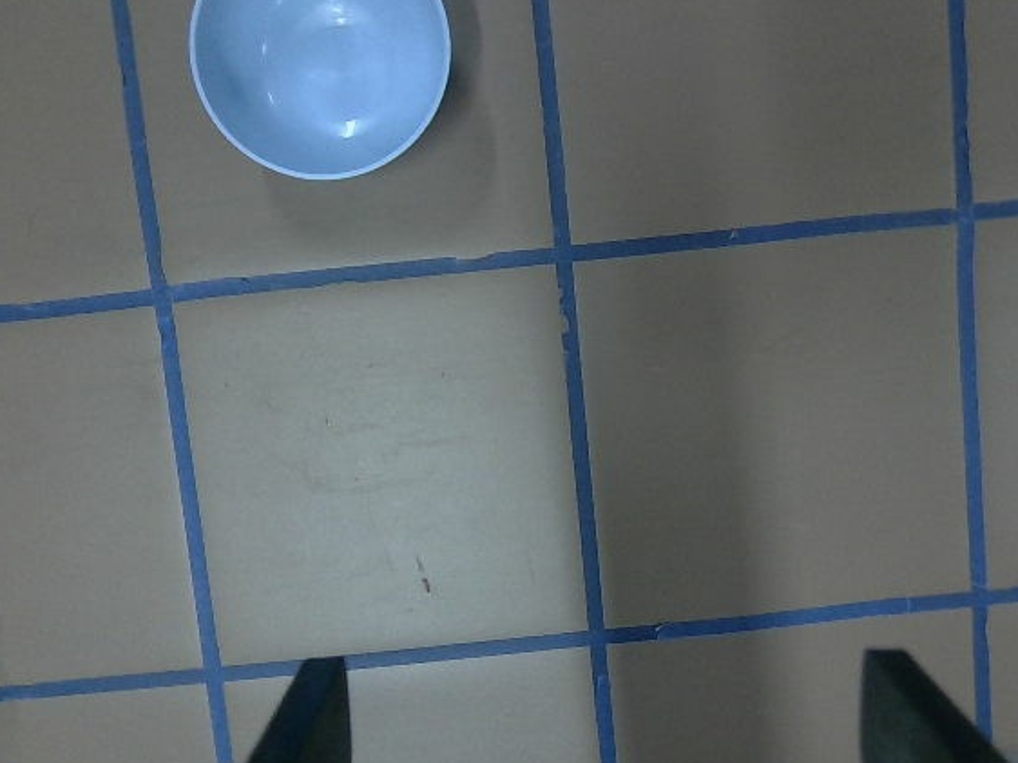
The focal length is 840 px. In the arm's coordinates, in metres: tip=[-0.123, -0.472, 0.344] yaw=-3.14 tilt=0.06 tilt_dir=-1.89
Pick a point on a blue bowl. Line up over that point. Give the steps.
Blue bowl: pixel (321, 46)
Going straight down, the gripper lands at: (548, 431)
Offset right in the image ≈ -0.127 m
Offset up in the image ≈ 0.226 m
Image right, in the arm's axes = (cos(yaw), sin(yaw)) = (cos(-3.14), sin(-3.14)) = (-1.000, -0.002)
Image up, in the arm's axes = (-sin(yaw), cos(yaw)) = (0.002, -1.000)
Move = offset right * image right + offset up * image up = -0.127 * (-1.000, -0.002) + 0.226 * (0.002, -1.000) = (0.127, -0.226) m
Target = tip + move = (-0.123, -0.472) + (0.127, -0.226) = (0.004, -0.698) m
Distance to move = sqrt(0.127^2 + (-0.226)^2) = 0.259 m
Lined up before the move (within 0.02 m)? 0.259 >= 0.02, so no
